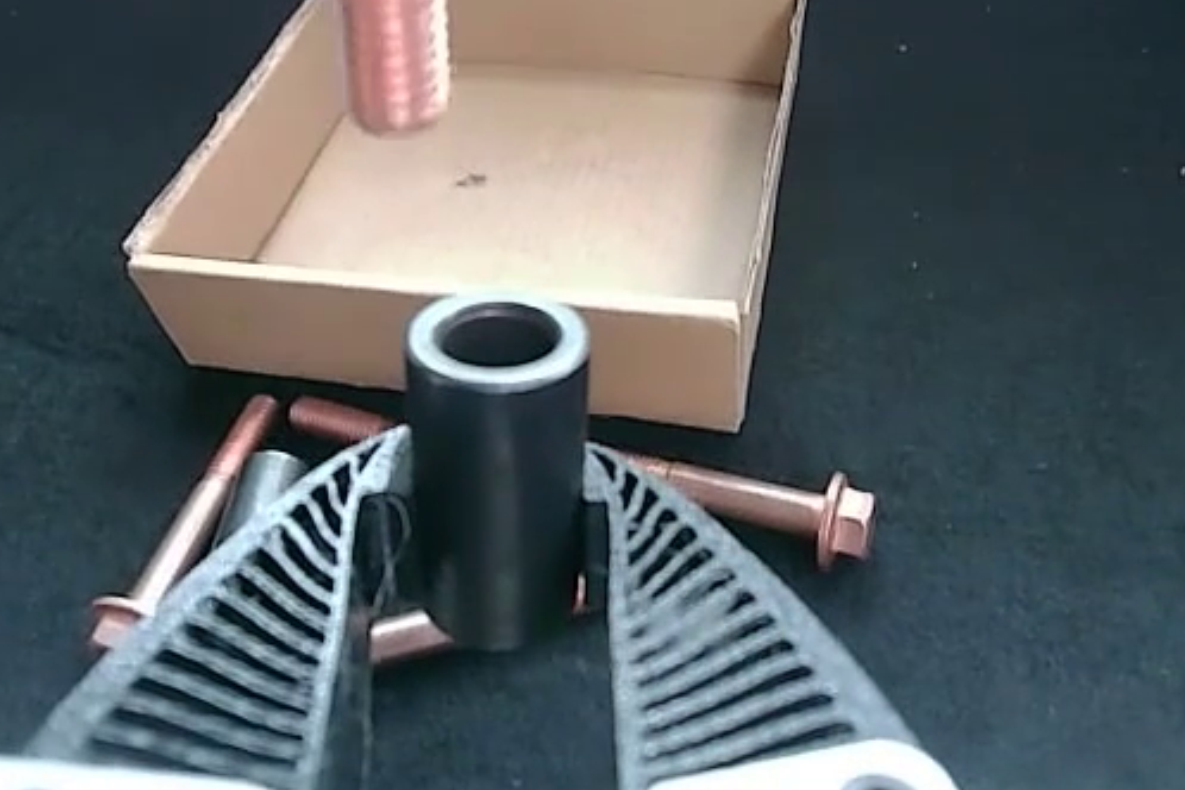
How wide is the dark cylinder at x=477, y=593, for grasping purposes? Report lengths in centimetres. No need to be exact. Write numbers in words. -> two centimetres
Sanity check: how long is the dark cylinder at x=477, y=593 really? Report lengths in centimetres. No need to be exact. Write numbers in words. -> four centimetres
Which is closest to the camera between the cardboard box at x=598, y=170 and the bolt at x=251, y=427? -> the bolt
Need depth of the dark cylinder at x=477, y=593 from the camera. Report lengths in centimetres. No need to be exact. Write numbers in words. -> twelve centimetres
